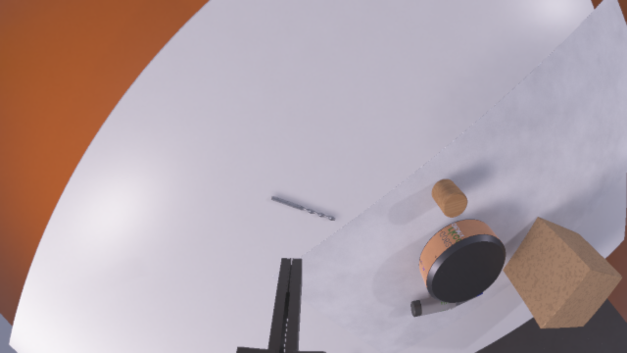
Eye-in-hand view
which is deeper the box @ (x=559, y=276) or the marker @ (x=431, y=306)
The marker

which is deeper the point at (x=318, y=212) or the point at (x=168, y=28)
The point at (x=168, y=28)

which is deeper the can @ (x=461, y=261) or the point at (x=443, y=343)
The point at (x=443, y=343)

